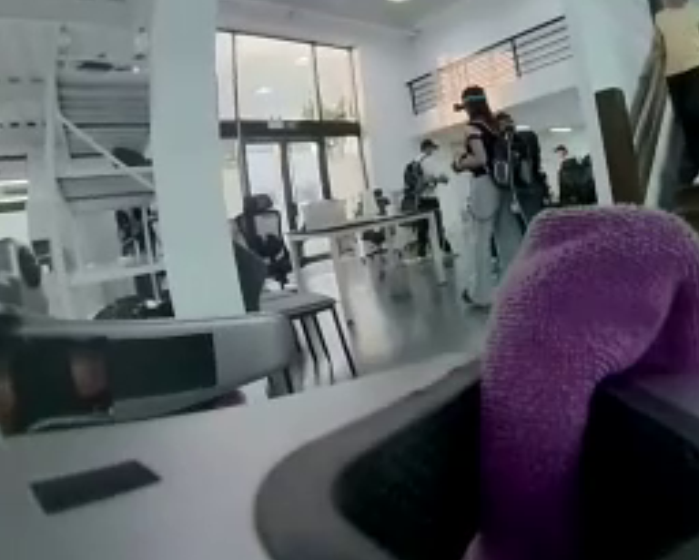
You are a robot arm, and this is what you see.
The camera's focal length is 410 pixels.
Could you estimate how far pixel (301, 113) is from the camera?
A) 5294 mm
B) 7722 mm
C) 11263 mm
B
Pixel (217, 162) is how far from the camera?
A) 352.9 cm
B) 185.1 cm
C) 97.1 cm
B
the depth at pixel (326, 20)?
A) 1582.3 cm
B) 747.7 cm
B
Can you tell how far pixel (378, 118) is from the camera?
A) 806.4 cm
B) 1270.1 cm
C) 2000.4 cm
A
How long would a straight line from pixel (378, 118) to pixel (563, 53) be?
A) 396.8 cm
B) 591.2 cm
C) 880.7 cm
A
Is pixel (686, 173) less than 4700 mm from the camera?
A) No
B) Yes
B
